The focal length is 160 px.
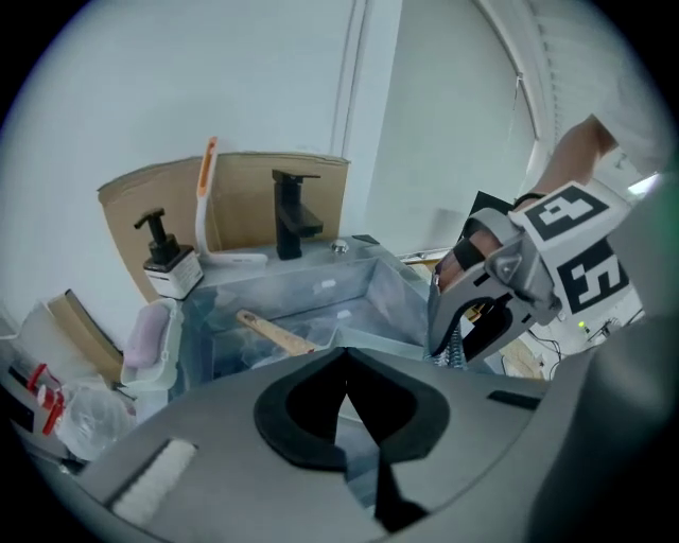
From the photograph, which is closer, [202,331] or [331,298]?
[202,331]

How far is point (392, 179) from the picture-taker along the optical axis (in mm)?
691

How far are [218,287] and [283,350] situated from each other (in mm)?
179

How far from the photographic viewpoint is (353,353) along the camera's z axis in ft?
0.34

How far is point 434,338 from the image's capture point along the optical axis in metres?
0.14

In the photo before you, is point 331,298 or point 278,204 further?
point 331,298

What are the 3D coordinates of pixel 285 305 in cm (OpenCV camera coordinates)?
(-12.7, 8.2, 35.0)

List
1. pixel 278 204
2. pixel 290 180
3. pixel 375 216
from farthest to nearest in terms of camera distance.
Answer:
pixel 375 216 → pixel 278 204 → pixel 290 180

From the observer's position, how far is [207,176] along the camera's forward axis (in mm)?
223

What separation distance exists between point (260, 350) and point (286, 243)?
0.23m

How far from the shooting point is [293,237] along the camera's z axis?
0.31 m

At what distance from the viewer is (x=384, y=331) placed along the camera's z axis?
37.2 centimetres

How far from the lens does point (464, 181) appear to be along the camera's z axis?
36.50 inches

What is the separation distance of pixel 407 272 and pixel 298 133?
413 mm

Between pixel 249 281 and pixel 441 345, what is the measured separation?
30.8 centimetres

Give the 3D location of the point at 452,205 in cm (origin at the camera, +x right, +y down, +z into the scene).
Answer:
(82.8, -48.7, 101.0)

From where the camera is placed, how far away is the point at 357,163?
0.38 m

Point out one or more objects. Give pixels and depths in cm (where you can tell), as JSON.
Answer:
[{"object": "brush", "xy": [202, 223], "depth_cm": 23.2}, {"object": "black faucet", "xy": [292, 216], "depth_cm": 21.5}, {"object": "cardboard sheet", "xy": [239, 196], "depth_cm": 29.8}, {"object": "soap dispenser", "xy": [167, 259]}]
